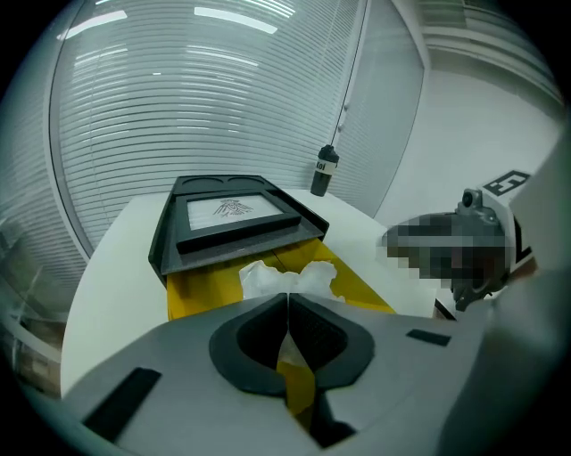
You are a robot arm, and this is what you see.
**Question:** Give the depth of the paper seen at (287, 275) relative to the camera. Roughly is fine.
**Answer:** Around 13 cm.

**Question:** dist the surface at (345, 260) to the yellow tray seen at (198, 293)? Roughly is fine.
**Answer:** Looks like 25 cm.

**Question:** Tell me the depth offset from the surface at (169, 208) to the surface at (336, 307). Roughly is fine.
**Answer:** Depth difference is -7 cm.

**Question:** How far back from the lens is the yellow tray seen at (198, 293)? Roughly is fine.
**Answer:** It's roughly 13 cm from the lens.

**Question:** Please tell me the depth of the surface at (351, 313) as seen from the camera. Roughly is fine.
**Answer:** 6 cm from the camera.

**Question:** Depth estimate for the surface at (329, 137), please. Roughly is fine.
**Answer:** About 53 cm from the camera.

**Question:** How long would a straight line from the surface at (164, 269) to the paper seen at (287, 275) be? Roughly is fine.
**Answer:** Roughly 11 cm in a straight line.

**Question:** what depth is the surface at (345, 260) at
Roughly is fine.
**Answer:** 25 cm, roughly.

